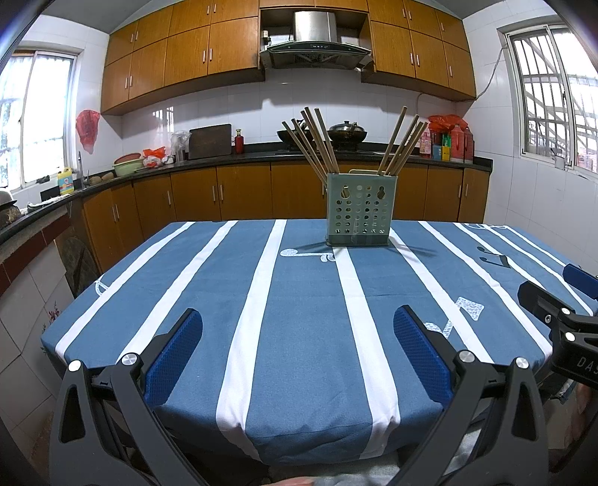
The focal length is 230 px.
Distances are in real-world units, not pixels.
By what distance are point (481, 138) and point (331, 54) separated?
1.553 metres

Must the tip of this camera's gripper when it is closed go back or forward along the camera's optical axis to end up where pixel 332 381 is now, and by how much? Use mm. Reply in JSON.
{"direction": "forward", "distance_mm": 51}

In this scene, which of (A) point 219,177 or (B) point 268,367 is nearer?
(B) point 268,367

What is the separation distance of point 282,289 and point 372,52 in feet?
6.436

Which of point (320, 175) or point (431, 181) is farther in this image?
point (431, 181)

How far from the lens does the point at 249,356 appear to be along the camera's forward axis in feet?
0.683

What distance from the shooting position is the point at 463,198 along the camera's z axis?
1.563 metres

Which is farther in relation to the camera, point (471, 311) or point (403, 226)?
point (403, 226)

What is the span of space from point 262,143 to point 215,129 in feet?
1.511

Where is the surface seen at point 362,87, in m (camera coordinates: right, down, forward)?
(0.590, -1.426, 1.722)

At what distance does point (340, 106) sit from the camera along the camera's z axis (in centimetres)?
179.6

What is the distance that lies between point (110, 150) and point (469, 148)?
3515mm

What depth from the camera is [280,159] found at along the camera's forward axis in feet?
4.772

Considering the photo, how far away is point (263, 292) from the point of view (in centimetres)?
31.3

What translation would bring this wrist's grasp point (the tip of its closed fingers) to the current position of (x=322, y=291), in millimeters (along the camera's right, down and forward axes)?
(34, 33, 183)

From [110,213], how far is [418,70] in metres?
2.621

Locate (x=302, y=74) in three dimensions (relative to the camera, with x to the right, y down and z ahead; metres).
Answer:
(0.041, -1.502, 1.676)

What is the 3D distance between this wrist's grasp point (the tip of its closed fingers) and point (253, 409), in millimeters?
113

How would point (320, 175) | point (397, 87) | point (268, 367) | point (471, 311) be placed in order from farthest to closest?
point (397, 87)
point (320, 175)
point (471, 311)
point (268, 367)

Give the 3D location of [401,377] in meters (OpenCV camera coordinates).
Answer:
(0.097, 0.127, 0.176)

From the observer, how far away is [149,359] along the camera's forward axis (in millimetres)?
66

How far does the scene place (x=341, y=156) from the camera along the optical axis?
1457 millimetres

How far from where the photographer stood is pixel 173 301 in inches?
11.19

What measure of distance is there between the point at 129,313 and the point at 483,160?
8.159 feet

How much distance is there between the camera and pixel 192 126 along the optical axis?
1.813m

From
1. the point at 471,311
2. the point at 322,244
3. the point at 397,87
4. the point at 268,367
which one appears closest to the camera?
the point at 268,367

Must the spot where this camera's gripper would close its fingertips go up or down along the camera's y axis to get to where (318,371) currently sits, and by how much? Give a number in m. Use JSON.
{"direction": "down", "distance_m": 0.086}
